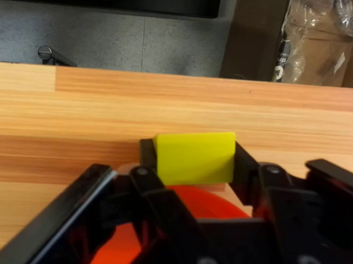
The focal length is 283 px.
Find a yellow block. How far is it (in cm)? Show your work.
Pixel: (195, 159)
Edge pixels: (194, 133), (195, 184)
Size in the image = sqrt((195 - 194)^2 + (184 - 133)^2) = 51 px
Real size: about 2.8 cm
Depth = focal length * real size / size in the image = 283 * 2.8 / 51 = 15.5 cm
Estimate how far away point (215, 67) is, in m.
0.751
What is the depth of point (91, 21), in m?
0.713
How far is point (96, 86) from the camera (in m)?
0.186
